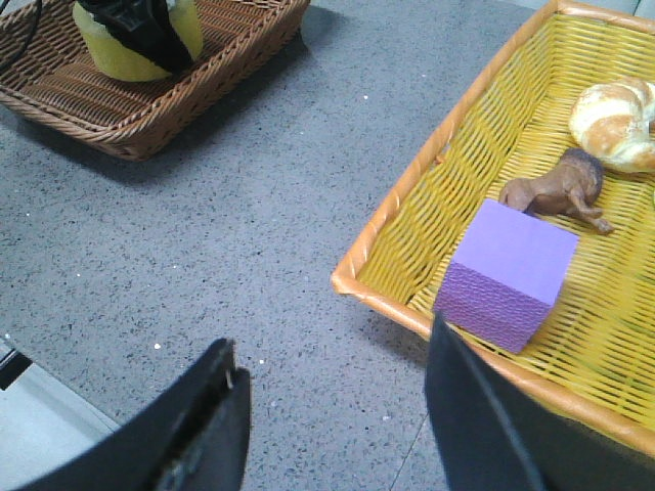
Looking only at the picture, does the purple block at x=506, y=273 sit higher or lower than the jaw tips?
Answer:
The purple block at x=506, y=273 is higher in the picture.
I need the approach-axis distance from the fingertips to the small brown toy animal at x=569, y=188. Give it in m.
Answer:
About 0.270 meters.
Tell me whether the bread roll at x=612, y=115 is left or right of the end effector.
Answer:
That's right.
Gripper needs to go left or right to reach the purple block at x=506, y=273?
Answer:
I'd say right.
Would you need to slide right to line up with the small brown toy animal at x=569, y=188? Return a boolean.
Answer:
True
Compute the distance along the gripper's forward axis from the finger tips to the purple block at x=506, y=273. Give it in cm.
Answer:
Around 16.5 centimeters to go.
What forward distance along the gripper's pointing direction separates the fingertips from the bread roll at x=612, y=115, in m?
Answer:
It's 0.317 meters.
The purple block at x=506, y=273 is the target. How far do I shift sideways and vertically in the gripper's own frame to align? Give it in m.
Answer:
It's 0.099 meters to the right and 0.052 meters down.
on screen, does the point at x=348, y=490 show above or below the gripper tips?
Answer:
In the picture, the point at x=348, y=490 is below the gripper tips.
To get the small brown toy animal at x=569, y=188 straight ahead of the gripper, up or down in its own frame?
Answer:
Move the gripper down.
